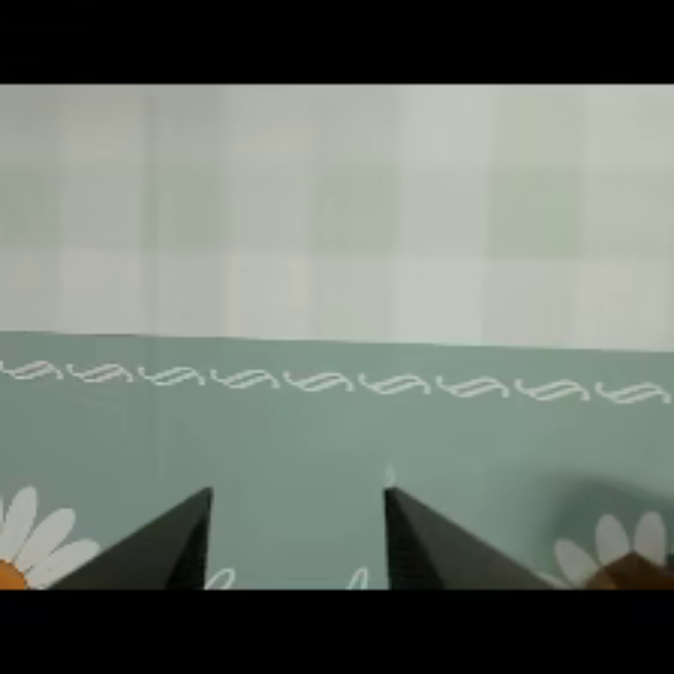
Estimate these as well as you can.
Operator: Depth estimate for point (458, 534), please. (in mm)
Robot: 160 millimeters
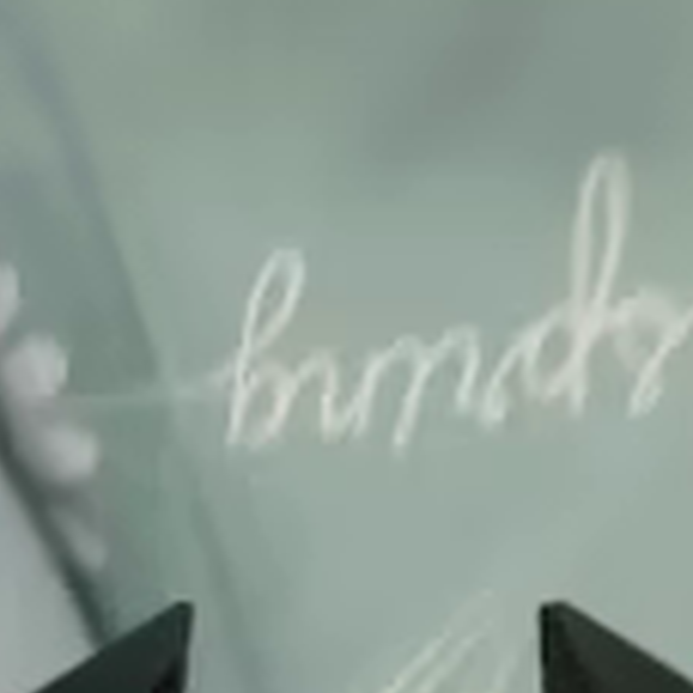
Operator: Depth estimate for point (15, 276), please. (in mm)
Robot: 302 millimeters
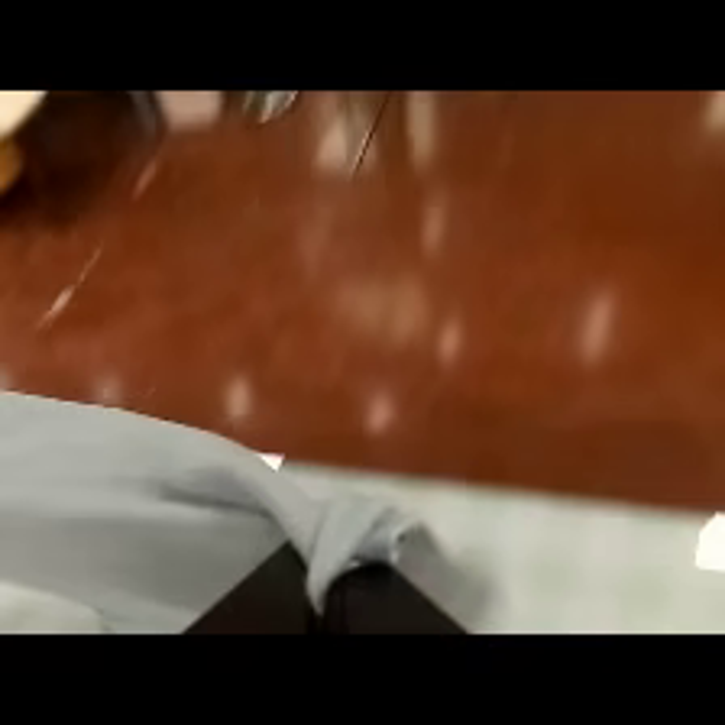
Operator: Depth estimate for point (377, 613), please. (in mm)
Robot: 140 millimeters
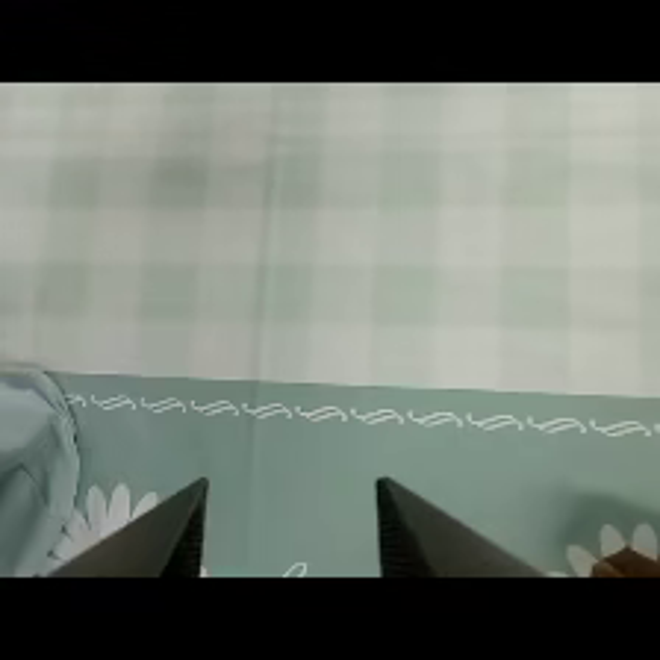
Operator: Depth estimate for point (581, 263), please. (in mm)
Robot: 418 millimeters
